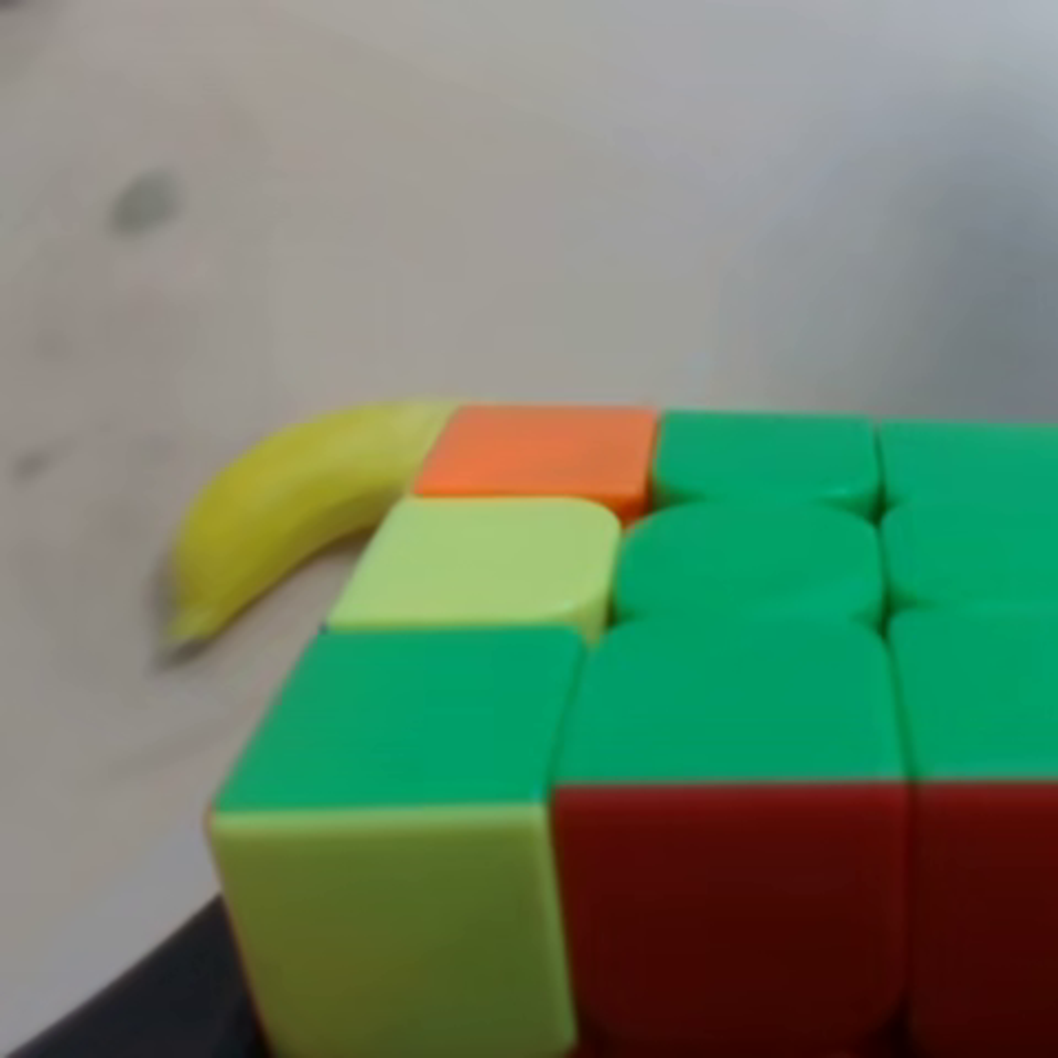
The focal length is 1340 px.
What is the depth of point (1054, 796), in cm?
7.1
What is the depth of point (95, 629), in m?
0.385
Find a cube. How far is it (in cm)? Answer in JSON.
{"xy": [708, 560], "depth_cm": 9.5}
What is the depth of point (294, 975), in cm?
7.6
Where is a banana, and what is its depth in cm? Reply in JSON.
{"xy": [320, 479], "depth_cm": 37.2}
